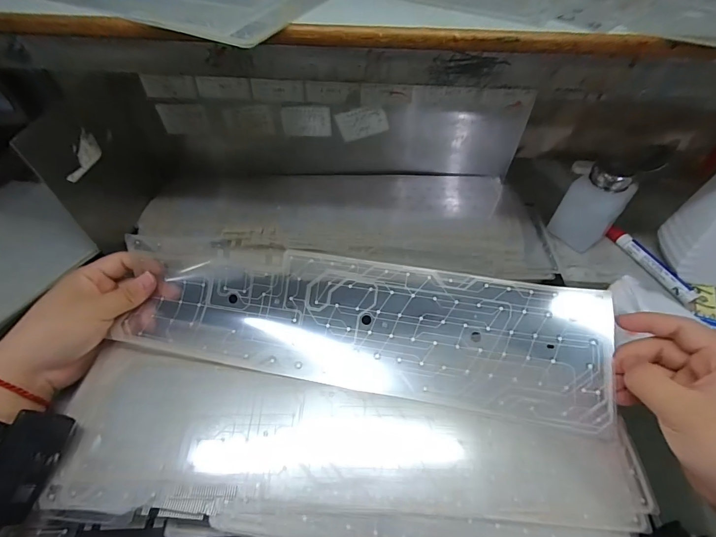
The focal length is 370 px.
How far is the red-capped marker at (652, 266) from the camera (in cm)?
42.2
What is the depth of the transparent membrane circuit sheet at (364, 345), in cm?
32.3
